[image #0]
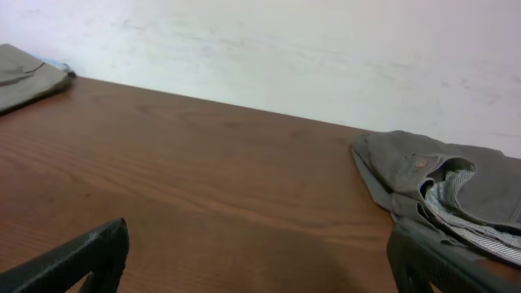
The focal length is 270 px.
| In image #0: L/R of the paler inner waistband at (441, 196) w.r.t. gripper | Right |
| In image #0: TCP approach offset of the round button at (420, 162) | 23.7 cm |
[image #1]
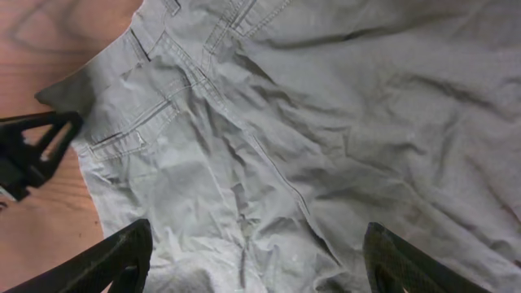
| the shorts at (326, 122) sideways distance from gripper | Right 6.8 cm |
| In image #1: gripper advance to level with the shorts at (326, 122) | 18.1 cm |
